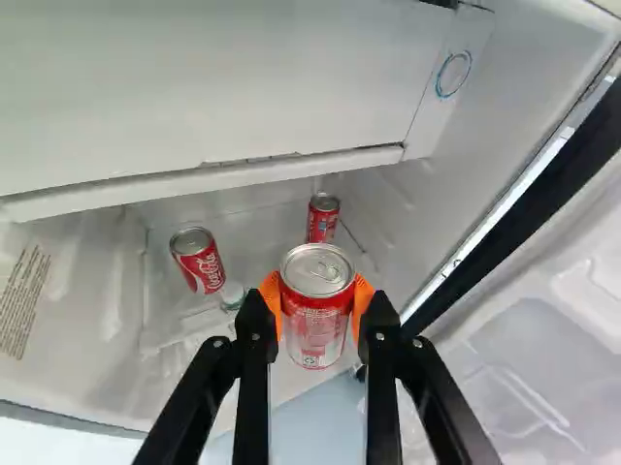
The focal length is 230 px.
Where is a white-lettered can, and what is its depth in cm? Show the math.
Position in the image: (200, 264)
Edges: (182, 270), (217, 252)
Span in pixels = sqrt((217 - 182)**2 + (270 - 252)**2) = 39 px
Actual span ~ 5.2 cm
Distance = focal length * actual span / span in pixels = 230 * 5.2 / 39 = 30.7 cm
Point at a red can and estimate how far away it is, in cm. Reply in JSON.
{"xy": [316, 305], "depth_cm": 16.5}
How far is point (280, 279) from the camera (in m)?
0.17
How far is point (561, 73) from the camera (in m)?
0.17
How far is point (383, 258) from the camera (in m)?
0.43
